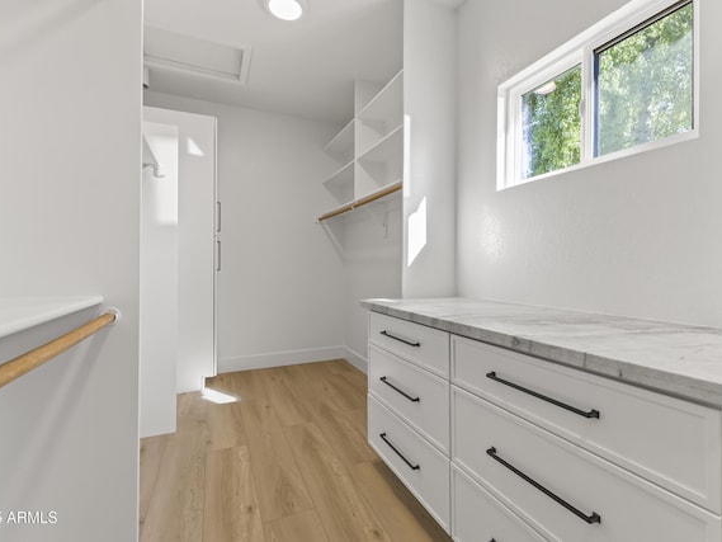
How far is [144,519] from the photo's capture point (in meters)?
1.41

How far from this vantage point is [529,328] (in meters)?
1.04

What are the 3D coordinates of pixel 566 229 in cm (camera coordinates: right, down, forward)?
(85, -17, 147)

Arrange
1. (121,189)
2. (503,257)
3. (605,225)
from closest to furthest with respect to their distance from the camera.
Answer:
(121,189), (605,225), (503,257)

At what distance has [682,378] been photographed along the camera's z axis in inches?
22.6

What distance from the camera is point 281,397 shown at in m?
2.69

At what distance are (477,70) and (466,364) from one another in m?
1.68

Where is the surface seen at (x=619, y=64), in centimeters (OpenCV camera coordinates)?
(101, -80, 137)

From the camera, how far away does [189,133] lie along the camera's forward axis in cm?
281

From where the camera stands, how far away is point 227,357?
3.36 m

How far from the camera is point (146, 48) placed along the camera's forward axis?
2572 mm

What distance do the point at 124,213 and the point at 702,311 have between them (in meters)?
1.67

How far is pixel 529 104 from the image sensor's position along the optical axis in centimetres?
181

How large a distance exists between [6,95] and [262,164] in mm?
2656

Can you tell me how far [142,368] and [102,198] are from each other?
144cm

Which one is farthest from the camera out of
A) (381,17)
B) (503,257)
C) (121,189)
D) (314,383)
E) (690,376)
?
(314,383)

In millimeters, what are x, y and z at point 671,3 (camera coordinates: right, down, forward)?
(1040, -895, 1173)

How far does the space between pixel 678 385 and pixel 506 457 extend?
1.68 feet

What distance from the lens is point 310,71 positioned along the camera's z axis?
112 inches

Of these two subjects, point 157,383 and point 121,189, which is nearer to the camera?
point 121,189

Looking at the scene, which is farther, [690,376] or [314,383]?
[314,383]

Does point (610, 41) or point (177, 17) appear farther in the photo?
point (177, 17)

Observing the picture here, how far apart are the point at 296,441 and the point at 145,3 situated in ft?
8.69
